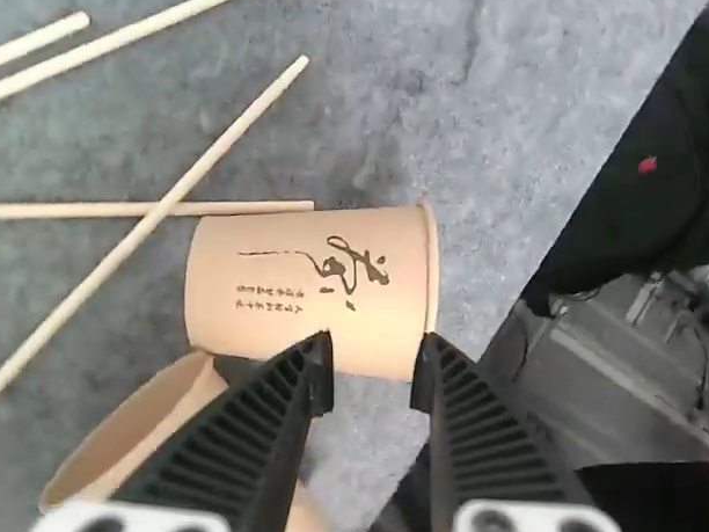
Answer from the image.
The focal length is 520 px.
- Estimate the true distance between the paper cup at (308, 289) and the surface at (454, 238). Reply in plain English.
- Straight-line distance, the paper cup at (308, 289) to the surface at (454, 238): 10 cm.
- Is the surface at (454, 238) located more distant from the camera compared to the fallen cup at (270, 286)?
- yep
- Depth of the paper cup at (308, 289) from the viewer? Answer in a sentence.
- The paper cup at (308, 289) appears at a camera distance of 18 cm.
- Work out how far the surface at (30, 220) is from the fallen cup at (270, 286). Answer in a sentence.
- The direct distance between the surface at (30, 220) and the fallen cup at (270, 286) works out to 12 cm.
- Work out how far the surface at (202, 294) is from the camera's viewpoint. Answer in a sentence.
- The camera sees the surface at (202, 294) at a depth of 19 cm.
